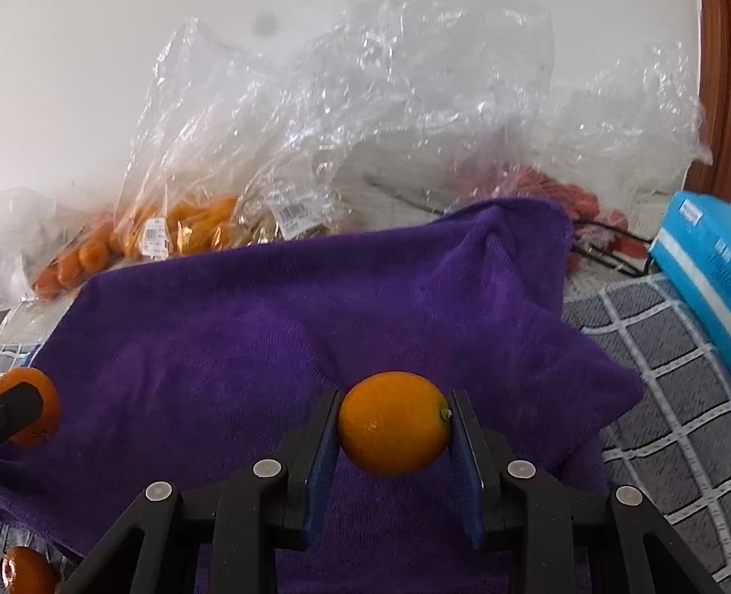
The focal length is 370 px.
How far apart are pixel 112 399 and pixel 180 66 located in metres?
0.268

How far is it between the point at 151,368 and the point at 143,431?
5.0 cm

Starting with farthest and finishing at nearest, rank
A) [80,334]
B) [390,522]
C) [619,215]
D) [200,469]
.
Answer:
[619,215], [80,334], [200,469], [390,522]

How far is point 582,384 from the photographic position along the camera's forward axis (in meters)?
0.116

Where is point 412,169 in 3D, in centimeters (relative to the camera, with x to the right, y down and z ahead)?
(3.2, -8.9, 24.1)

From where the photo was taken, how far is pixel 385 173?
0.246m

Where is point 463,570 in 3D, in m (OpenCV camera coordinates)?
(0.033, 0.097, 0.100)

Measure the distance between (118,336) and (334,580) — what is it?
9.05 inches

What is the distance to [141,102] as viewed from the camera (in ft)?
1.050

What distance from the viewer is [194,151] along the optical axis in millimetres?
300

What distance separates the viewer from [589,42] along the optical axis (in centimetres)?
26.2

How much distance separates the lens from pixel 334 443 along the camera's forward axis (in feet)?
0.324

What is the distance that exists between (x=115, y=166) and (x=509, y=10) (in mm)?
459

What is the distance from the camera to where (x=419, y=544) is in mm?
114

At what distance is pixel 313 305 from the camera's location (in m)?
0.229

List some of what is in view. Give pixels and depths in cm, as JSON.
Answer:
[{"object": "oval orange fruit", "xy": [394, 421], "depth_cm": 9.5}]

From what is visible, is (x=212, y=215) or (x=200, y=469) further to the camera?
(x=212, y=215)

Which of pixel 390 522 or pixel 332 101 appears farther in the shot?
pixel 332 101
